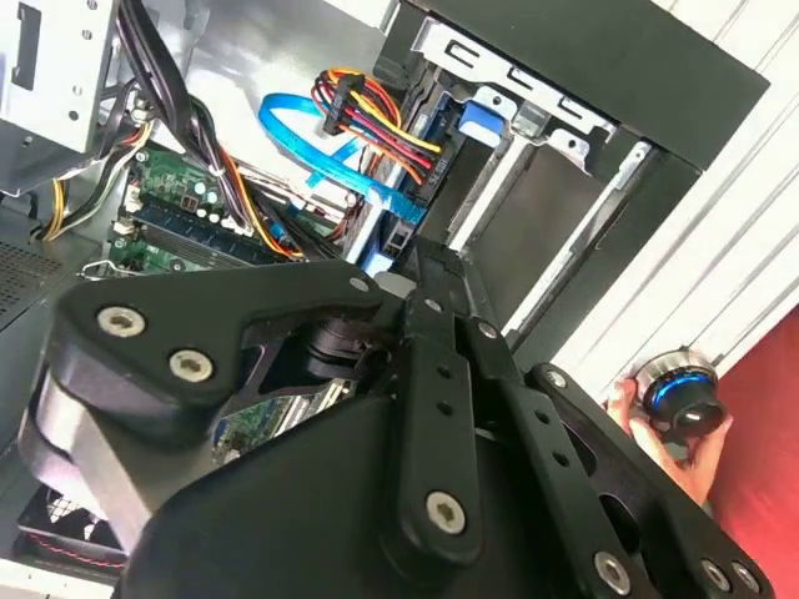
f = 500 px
In the real world, how wide is the round knob, in centimeters?

6.5

Guess how far the round knob is from the lens. (Unit: centimeters)

43.7

